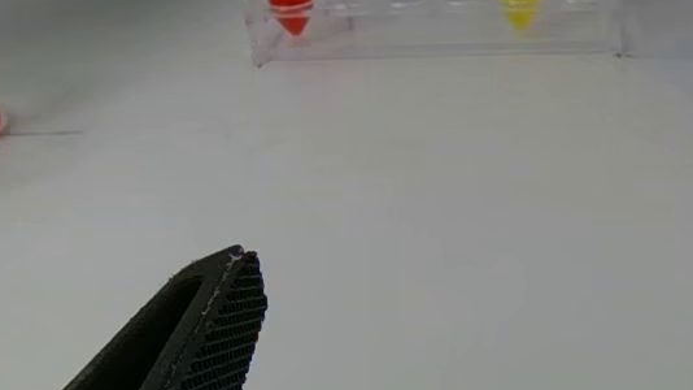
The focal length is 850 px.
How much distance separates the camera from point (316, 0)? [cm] 58.1cm
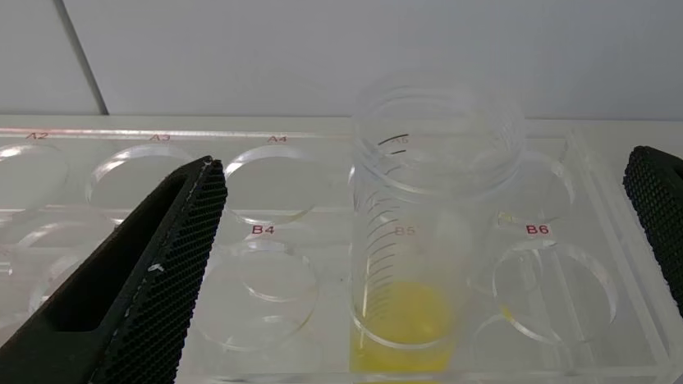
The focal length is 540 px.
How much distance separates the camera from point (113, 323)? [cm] 8.0cm
